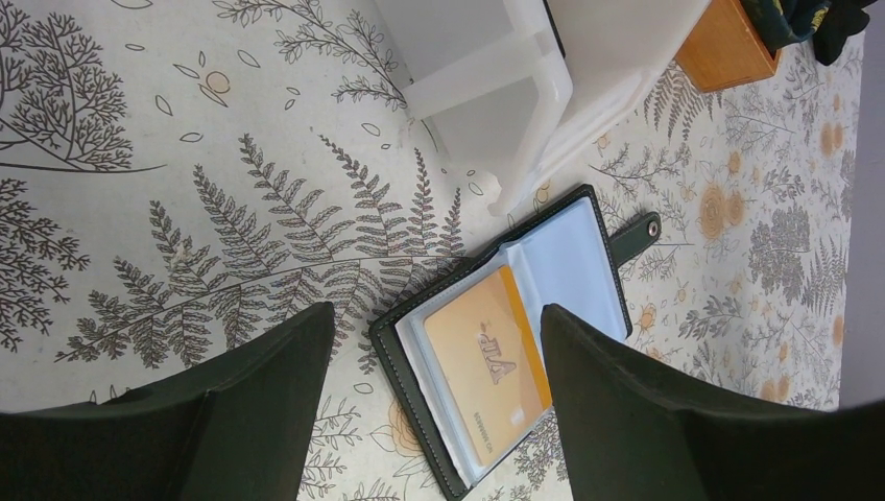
Operator: Is the orange-tan credit card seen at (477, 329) leftward or rightward of the gripper?
Robot: It's right for the orange-tan credit card.
Operator: Tell me the sideways offset of the black card holder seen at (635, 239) relative to the end effector.
Robot: Around 4.9 inches right.
Operator: Is the black card holder still farther away than 7.3 inches along the line the tool tip is pointing? True or false?
Robot: False
Operator: How far forward along the approach axis does the orange-tan credit card sit relative to the gripper's fingertips?
Robot: Looks like 1.0 inches.
